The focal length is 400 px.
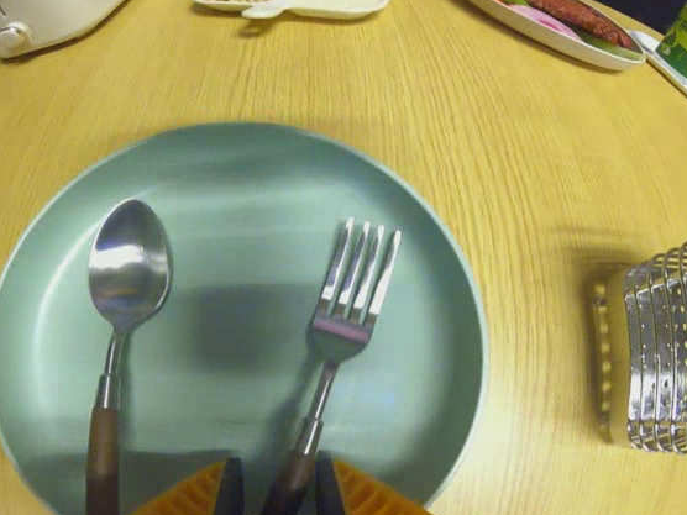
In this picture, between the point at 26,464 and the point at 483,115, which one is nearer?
the point at 26,464

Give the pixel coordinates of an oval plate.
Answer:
[549, 14]

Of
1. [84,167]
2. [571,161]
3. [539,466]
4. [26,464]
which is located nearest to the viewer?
[26,464]

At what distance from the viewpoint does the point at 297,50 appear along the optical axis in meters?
0.236

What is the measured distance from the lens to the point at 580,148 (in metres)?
0.216

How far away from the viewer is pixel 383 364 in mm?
150

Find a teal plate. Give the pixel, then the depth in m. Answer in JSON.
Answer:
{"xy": [237, 173], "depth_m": 0.177}

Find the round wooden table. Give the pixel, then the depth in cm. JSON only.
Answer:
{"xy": [475, 133], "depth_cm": 21.2}

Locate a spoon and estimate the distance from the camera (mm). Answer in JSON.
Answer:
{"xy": [126, 276], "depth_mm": 153}

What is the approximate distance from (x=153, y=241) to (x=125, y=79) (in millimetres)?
159

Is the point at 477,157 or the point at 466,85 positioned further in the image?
the point at 466,85

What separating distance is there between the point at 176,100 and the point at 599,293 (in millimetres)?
263

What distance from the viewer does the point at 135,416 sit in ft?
0.443

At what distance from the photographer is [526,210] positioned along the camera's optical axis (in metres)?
0.194

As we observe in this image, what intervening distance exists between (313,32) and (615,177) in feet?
0.743

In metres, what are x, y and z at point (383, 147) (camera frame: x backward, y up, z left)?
(-0.203, 0.065, -0.022)

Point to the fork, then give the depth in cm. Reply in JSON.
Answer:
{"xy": [355, 290], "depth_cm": 16.2}

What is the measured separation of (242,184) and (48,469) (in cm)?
16.6

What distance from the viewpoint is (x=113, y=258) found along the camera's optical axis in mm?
154

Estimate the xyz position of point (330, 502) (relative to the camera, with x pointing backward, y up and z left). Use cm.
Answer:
(-10.0, -8.3, 0.1)

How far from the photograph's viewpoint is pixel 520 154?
0.684 feet

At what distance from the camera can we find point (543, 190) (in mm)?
199
